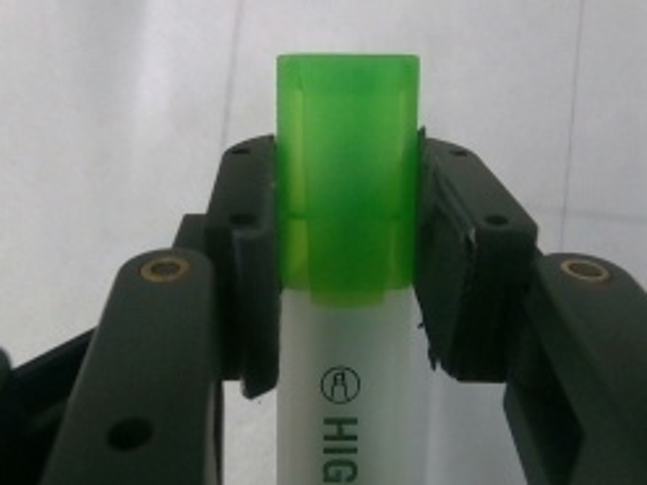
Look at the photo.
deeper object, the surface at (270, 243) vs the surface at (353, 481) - The surface at (353, 481).
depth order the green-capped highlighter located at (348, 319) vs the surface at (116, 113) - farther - The surface at (116, 113).
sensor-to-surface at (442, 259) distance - 9 cm.
